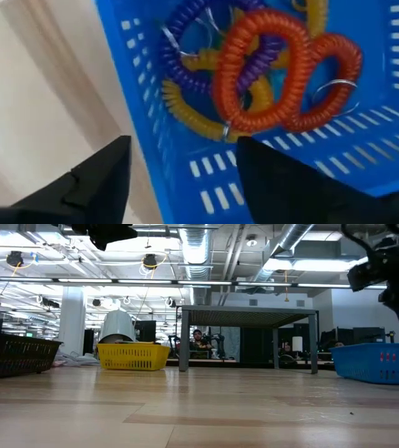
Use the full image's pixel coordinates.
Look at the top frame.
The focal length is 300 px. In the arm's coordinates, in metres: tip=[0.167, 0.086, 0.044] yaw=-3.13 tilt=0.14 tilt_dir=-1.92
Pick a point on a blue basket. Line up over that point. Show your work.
Blue basket: at (375, 50)
Going straight down, the gripper lands at: (173, 113)
Gap right in the image ~ 0.114 m
Gap up in the image ~ 0.032 m
Image right, in the arm's axes = (cos(yaw), sin(yaw)) = (cos(-3.13), sin(-3.13)) = (-1.000, -0.012)
Image up, in the arm's axes = (-sin(yaw), cos(yaw)) = (0.012, -1.000)
Move = gap right * image right + gap up * image up = 0.114 * (-1.000, -0.012) + 0.032 * (0.012, -1.000) = (-0.114, -0.033) m
New position = tip + move = (0.167, 0.086) + (-0.114, -0.033) = (0.053, 0.053) m
Distance to move = sqrt((-0.114)**2 + (-0.033)**2) = 0.119 m
Lined up to begin with (within 0.02 m)? 0.119 >= 0.02, so no
